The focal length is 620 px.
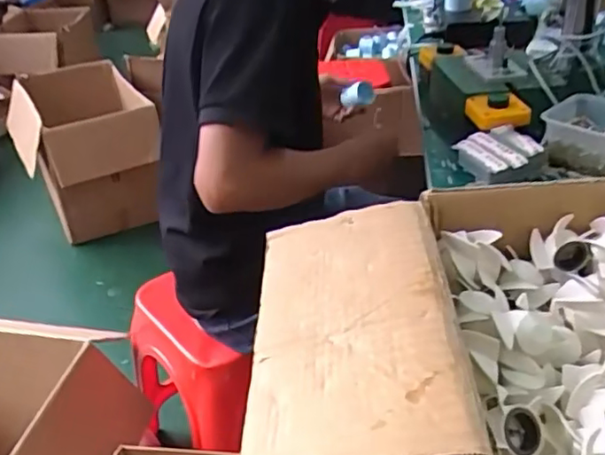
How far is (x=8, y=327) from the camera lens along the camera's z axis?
1096 millimetres

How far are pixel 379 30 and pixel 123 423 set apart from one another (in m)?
1.683

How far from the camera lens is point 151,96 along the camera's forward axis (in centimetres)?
205.4

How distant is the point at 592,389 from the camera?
0.323 meters

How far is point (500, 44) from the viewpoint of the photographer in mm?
867

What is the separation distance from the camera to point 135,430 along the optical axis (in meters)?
1.042

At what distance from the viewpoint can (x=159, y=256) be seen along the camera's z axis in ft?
6.382

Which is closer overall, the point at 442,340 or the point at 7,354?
the point at 442,340

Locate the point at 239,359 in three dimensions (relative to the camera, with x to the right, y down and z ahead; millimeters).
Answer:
(-96, 201, 937)

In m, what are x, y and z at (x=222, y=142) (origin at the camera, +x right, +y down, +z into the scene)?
(-0.098, -0.104, 0.756)

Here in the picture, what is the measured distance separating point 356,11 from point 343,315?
224.8 cm

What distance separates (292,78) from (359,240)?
775mm

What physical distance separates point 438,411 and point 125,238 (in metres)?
1.913

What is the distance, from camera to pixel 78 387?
40.37 inches

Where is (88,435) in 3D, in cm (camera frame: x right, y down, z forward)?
(-35.8, 34.6, 102.7)

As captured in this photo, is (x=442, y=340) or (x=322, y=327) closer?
(x=442, y=340)

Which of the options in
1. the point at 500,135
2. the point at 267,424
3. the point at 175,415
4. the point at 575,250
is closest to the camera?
the point at 267,424

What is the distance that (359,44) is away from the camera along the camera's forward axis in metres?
2.270

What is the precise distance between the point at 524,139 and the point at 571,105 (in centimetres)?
8.9

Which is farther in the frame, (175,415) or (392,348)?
(175,415)

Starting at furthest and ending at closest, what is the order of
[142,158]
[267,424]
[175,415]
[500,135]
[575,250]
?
1. [142,158]
2. [175,415]
3. [500,135]
4. [575,250]
5. [267,424]

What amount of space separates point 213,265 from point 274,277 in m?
0.504

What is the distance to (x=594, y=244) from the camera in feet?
1.302
